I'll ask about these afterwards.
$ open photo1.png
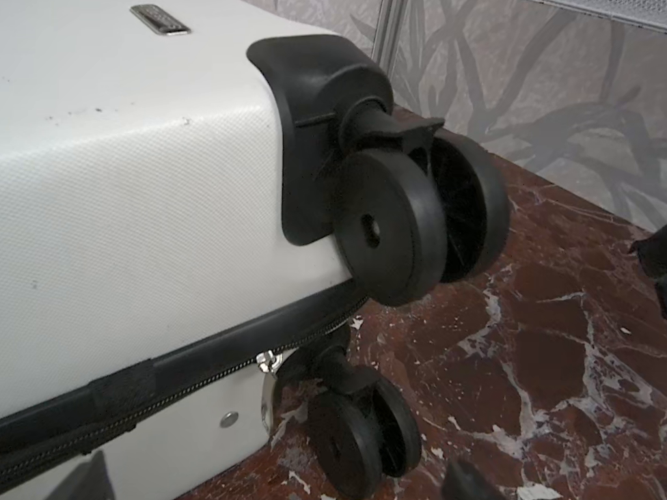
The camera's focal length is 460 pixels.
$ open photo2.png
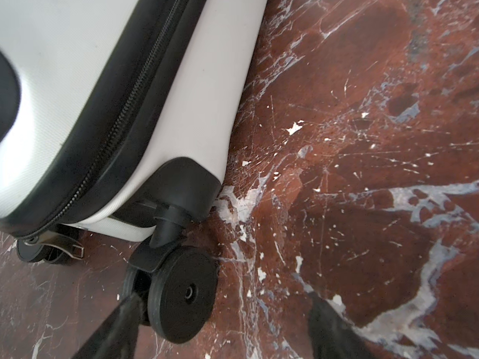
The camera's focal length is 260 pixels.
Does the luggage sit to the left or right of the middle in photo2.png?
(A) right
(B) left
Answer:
B
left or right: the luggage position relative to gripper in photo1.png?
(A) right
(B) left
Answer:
B
